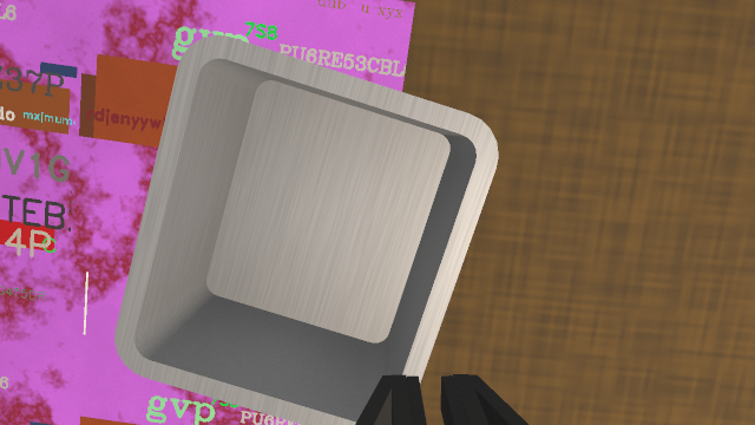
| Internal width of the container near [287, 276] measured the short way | 0.08m |
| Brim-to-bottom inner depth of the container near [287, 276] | 0.06m |
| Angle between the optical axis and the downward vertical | 9° |
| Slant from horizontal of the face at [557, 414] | 0° |
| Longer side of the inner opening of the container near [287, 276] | 0.09m |
